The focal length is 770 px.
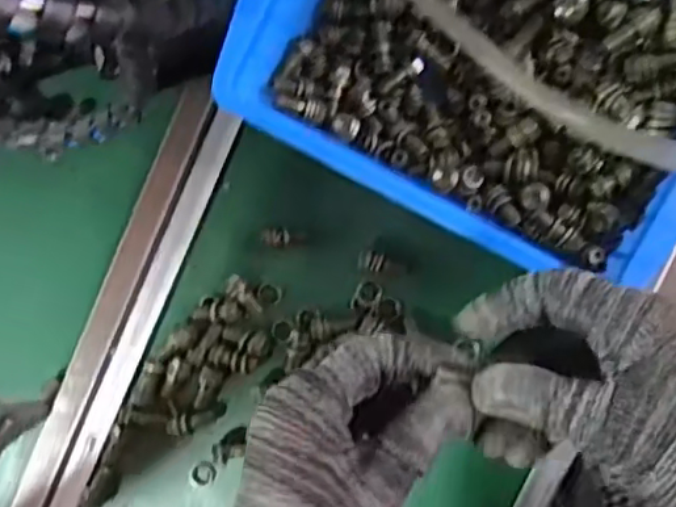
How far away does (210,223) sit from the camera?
490mm

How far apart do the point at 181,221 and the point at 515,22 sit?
0.763ft

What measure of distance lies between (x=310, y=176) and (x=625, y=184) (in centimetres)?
18.5

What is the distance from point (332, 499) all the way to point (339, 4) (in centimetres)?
28.5

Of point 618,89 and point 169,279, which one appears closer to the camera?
point 618,89

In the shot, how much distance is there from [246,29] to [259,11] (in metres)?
0.011

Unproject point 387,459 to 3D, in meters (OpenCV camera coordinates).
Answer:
(0.020, 0.080, 0.296)

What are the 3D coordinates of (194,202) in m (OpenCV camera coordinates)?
(-0.087, -0.031, 0.488)

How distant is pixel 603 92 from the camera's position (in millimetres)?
385

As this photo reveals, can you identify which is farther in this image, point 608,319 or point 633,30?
point 633,30

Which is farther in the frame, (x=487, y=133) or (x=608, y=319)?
(x=487, y=133)

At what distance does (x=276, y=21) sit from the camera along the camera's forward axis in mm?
417

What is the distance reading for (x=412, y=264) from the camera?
0.452 meters

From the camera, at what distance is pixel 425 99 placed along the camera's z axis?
1.458 ft

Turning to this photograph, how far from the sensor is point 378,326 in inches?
17.95

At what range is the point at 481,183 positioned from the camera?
1.374 feet

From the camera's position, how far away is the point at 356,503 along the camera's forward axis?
0.287m

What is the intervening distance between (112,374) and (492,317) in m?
0.283

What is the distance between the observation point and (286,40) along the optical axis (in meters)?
0.439

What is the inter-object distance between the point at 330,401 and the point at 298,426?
15 mm

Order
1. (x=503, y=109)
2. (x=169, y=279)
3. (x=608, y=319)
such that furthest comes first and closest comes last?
1. (x=169, y=279)
2. (x=503, y=109)
3. (x=608, y=319)

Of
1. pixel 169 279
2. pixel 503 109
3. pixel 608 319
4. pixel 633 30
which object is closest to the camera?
pixel 608 319

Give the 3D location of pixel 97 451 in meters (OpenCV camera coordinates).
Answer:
(-0.150, 0.125, 0.500)
